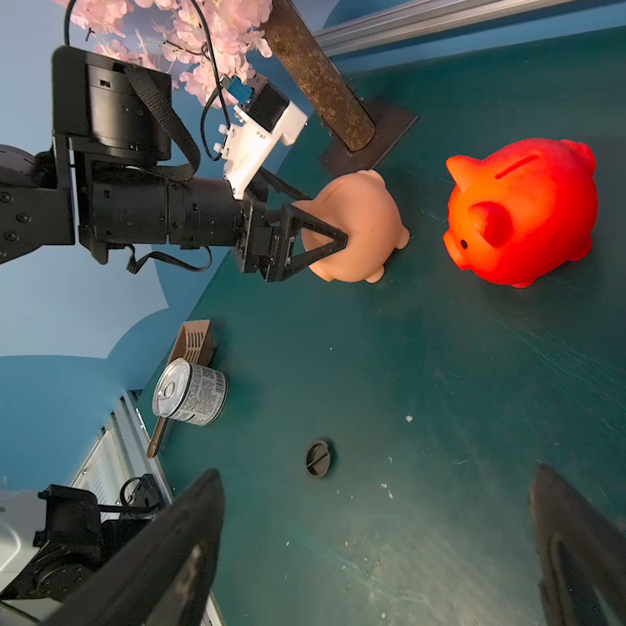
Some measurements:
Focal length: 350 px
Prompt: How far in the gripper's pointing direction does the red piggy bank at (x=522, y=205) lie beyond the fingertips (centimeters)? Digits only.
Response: 19.9

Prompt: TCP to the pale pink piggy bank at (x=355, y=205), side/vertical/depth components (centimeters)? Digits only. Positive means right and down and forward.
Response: [-1.4, -0.2, 32.2]

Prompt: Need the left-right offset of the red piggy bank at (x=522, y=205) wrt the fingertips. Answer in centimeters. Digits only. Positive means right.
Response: 11.3

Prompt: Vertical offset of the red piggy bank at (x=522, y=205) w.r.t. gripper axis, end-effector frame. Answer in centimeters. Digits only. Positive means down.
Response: -3.0

